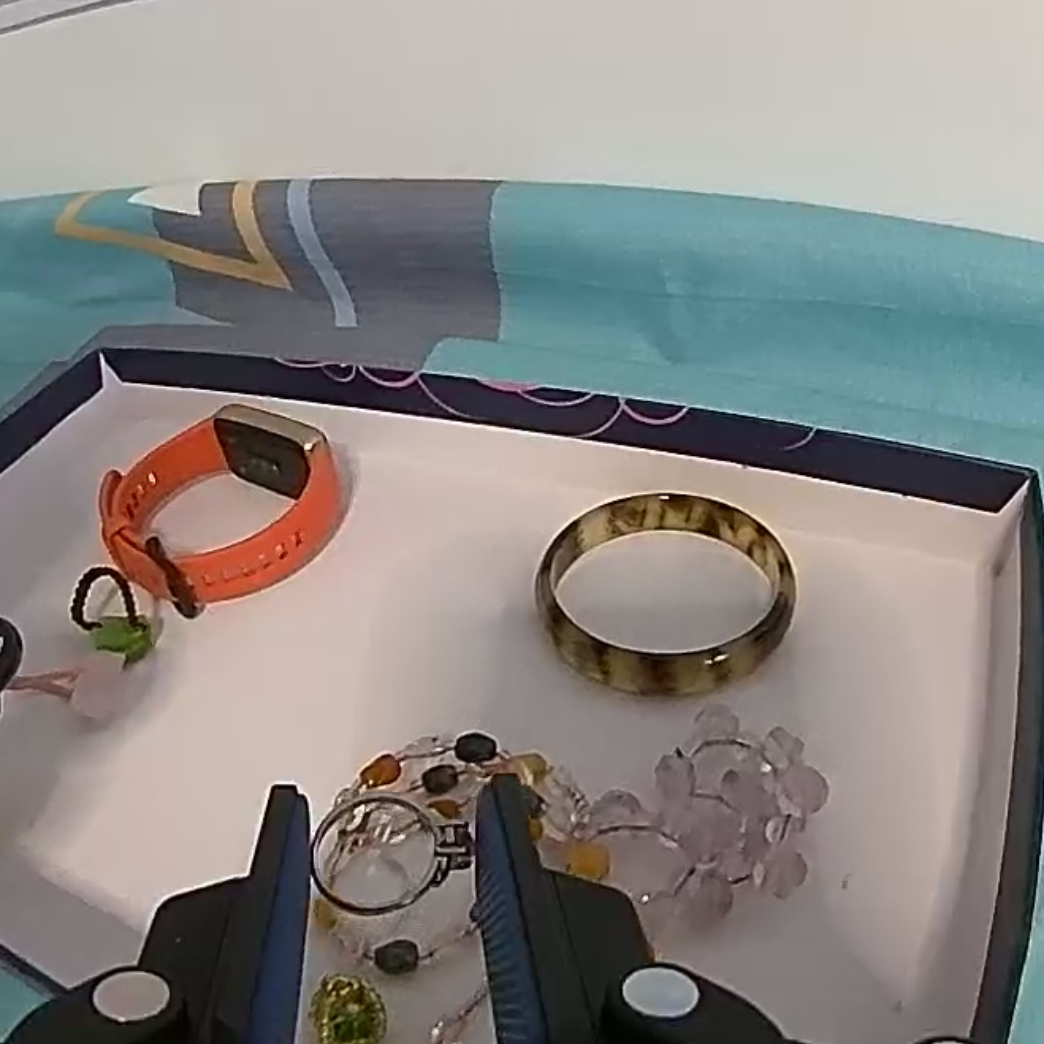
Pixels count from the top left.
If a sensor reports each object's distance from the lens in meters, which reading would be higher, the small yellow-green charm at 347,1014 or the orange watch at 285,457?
the orange watch
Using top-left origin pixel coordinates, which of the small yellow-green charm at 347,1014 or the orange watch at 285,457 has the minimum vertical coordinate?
the orange watch
